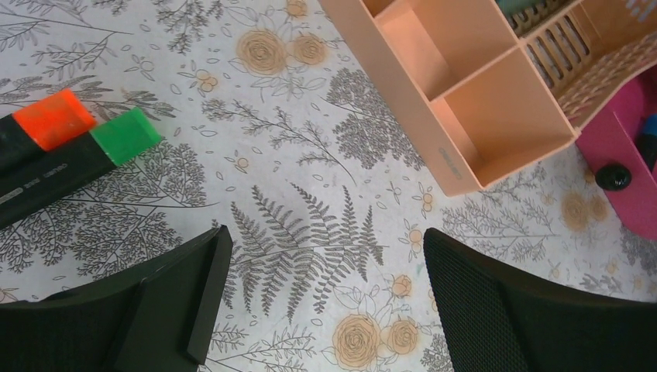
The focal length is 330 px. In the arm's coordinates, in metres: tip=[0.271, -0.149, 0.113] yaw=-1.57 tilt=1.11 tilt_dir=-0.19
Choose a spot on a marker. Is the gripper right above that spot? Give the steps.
Marker: pixel (103, 149)
Where the gripper would land: (275, 241)
Error right in the image ≈ -0.111 m
Error up in the image ≈ 0.053 m
Image right, in the arm's axes = (cos(yaw), sin(yaw)) = (cos(-1.57), sin(-1.57)) = (0.001, -1.000)
Image up, in the arm's axes = (-sin(yaw), cos(yaw)) = (1.000, 0.001)
Move = error right · image right + error up · image up = -0.111 · (0.001, -1.000) + 0.053 · (1.000, 0.001) = (0.053, 0.111) m
Goal = tip + move = (0.271, -0.149) + (0.053, 0.111) = (0.324, -0.038) m
Distance to move = √(0.053² + 0.111²) = 0.123 m
Lined up (within 0.02 m)? 0.123 ≥ 0.02, so no
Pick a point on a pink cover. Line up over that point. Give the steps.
Pink cover: pixel (605, 141)
Where the gripper would land: (275, 241)
Error right in the image ≈ 0.351 m
Error up in the image ≈ 0.114 m
Image right, in the arm's axes = (cos(yaw), sin(yaw)) = (cos(-1.57), sin(-1.57)) = (0.001, -1.000)
Image up, in the arm's axes = (-sin(yaw), cos(yaw)) = (1.000, 0.001)
Move = error right · image right + error up · image up = 0.351 · (0.001, -1.000) + 0.114 · (1.000, 0.001) = (0.114, -0.351) m
Goal = tip + move = (0.271, -0.149) + (0.114, -0.351) = (0.385, -0.500) m
Distance to move = √(0.114² + (-0.351)²) = 0.369 m
Lined up before the move (within 0.02 m)? 0.369 ≥ 0.02, so no
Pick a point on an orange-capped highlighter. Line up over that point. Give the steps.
Orange-capped highlighter: pixel (56, 119)
Where the gripper would land: (275, 241)
Error right in the image ≈ -0.138 m
Error up in the image ≈ 0.068 m
Image right, in the arm's axes = (cos(yaw), sin(yaw)) = (cos(-1.57), sin(-1.57)) = (0.001, -1.000)
Image up, in the arm's axes = (-sin(yaw), cos(yaw)) = (1.000, 0.001)
Move = error right · image right + error up · image up = -0.138 · (0.001, -1.000) + 0.068 · (1.000, 0.001) = (0.068, 0.138) m
Goal = tip + move = (0.271, -0.149) + (0.068, 0.138) = (0.339, -0.011) m
Distance to move = √(0.068² + 0.138²) = 0.154 m
Lined up before the move (within 0.02 m)? 0.154 ≥ 0.02, so no
